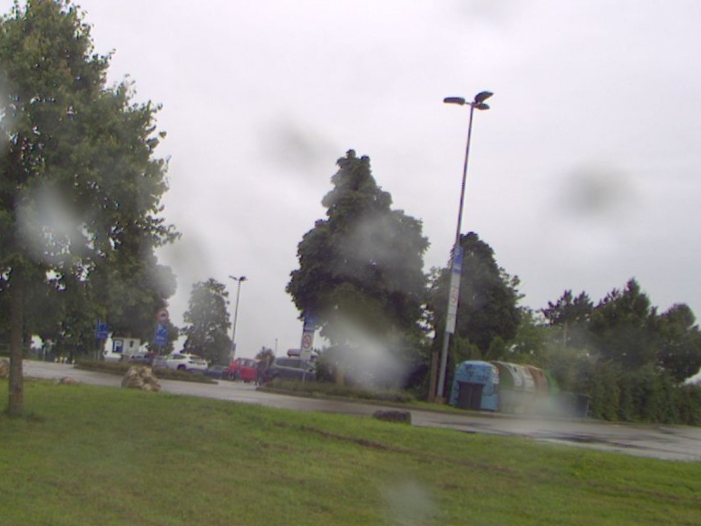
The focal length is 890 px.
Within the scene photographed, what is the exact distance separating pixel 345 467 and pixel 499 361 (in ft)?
72.4

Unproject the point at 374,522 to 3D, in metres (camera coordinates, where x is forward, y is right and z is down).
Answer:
(8.01, 0.22, 2.25)

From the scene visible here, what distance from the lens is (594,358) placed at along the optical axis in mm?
40974

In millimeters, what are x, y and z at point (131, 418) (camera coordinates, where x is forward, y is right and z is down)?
(12363, -3131, 2114)

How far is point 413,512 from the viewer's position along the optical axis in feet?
28.3

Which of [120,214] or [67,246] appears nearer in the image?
[120,214]

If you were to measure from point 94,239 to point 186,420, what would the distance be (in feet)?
9.43

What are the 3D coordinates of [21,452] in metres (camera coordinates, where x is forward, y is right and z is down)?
(9.28, -3.61, 1.97)

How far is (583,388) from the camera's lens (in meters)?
40.0

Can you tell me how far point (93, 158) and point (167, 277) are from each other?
2965 centimetres

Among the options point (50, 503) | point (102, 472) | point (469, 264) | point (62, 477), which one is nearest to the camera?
point (50, 503)

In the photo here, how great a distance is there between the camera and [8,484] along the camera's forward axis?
25.5ft

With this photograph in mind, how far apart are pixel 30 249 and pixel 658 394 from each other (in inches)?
1628

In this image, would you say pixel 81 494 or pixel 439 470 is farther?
pixel 439 470

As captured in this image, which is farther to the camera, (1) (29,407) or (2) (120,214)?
(1) (29,407)

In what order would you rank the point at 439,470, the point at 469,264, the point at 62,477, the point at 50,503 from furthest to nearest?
the point at 469,264
the point at 439,470
the point at 62,477
the point at 50,503

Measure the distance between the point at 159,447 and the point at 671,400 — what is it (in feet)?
138

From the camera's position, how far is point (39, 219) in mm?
10759

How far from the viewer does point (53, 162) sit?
11449 mm

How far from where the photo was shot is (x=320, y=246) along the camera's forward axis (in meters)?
29.0

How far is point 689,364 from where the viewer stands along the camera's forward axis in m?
50.3

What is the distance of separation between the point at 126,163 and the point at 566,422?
79.0 feet

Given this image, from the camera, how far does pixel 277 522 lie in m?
7.50
